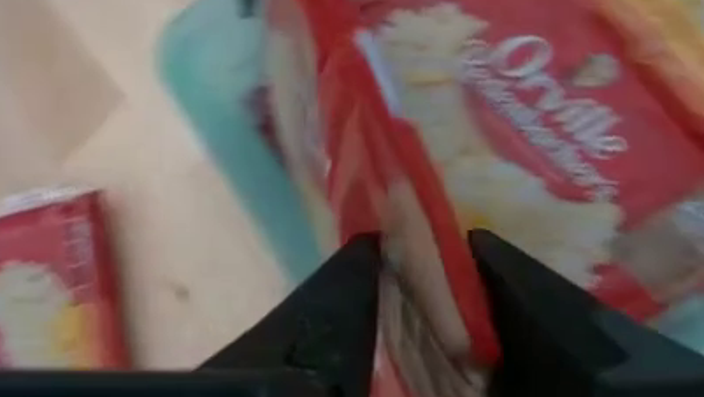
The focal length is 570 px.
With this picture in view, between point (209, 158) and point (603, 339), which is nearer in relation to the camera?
point (603, 339)

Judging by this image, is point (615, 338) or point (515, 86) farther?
point (515, 86)

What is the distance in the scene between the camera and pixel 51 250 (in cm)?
26.1

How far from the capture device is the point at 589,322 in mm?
69

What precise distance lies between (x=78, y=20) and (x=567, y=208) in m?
0.258

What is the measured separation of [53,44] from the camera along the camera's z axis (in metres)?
0.292

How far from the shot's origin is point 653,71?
0.178 metres

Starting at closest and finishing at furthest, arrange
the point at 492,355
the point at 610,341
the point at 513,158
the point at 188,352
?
1. the point at 610,341
2. the point at 492,355
3. the point at 513,158
4. the point at 188,352

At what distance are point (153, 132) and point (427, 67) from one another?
0.482 ft

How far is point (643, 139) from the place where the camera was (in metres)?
0.176

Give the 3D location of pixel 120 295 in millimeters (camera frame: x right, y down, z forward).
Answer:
(-106, 44, 267)

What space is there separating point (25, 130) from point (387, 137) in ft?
0.855

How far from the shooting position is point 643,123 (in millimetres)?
176

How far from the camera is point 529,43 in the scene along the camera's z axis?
187mm

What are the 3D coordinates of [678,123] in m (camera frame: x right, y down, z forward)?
(0.103, -0.023, 0.174)

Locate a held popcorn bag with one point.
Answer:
(360, 171)

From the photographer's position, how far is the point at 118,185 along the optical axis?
274mm

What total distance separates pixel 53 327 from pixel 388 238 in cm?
21.4
